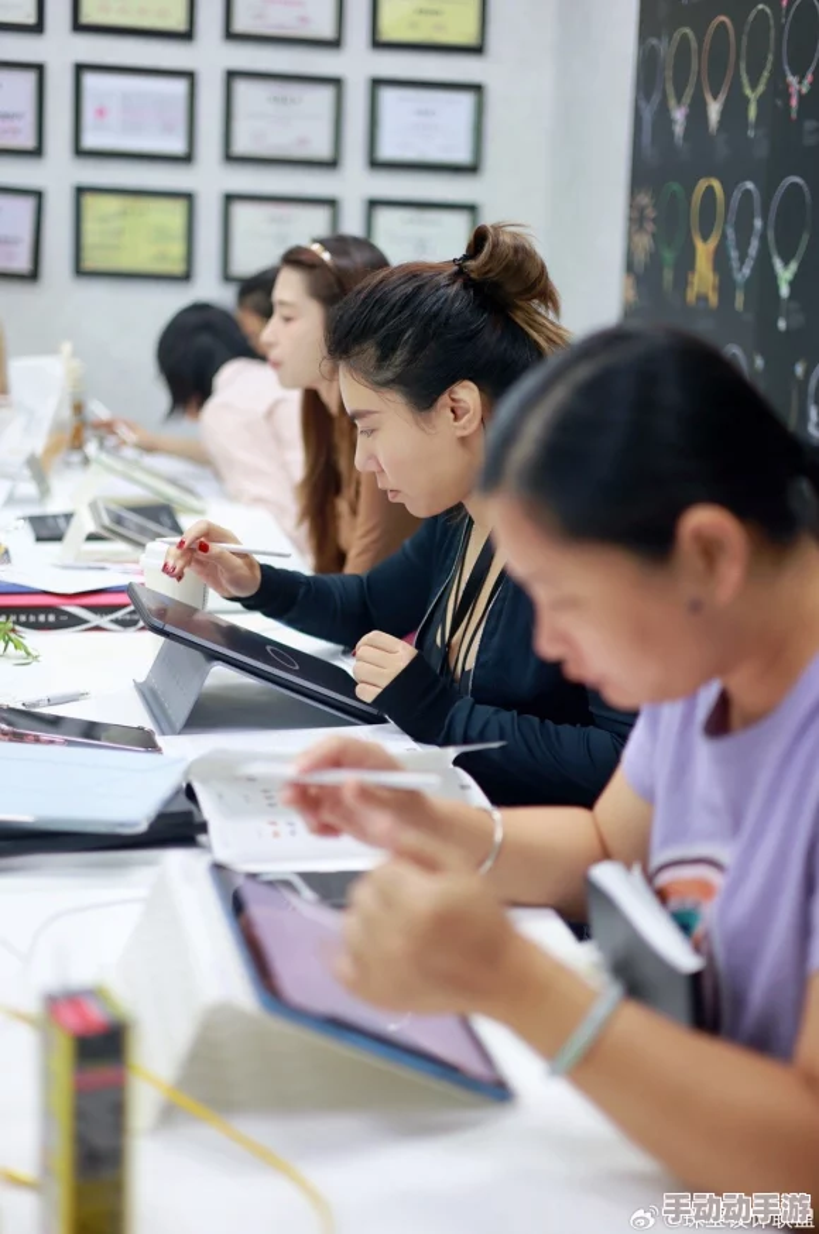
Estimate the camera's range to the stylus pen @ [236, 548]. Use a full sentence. The camera is separated from the stylus pen @ [236, 548] by 231.4 cm.
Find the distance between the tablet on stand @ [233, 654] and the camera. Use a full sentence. From the viewpoint of this photo, the tablet on stand @ [233, 654] is 197.8 cm away.
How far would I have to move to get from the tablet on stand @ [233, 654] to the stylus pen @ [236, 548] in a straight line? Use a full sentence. Measured point to point, the tablet on stand @ [233, 654] and the stylus pen @ [236, 548] are 35.3 cm apart.
